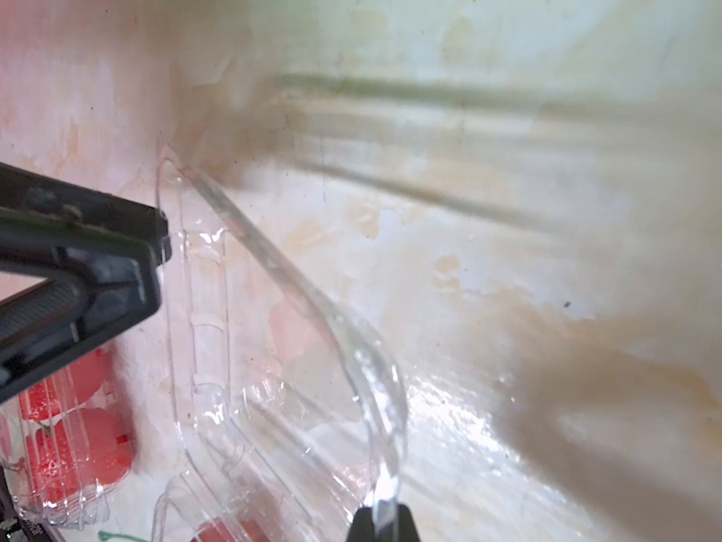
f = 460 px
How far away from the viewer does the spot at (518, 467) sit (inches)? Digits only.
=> 4.3
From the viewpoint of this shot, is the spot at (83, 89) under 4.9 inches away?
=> no
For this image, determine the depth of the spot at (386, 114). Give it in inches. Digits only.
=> 4.8
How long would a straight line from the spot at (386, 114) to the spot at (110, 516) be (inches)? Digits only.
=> 11.2
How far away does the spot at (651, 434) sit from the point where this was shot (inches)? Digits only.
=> 3.6
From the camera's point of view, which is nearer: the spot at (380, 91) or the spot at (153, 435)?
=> spot at (380, 91)
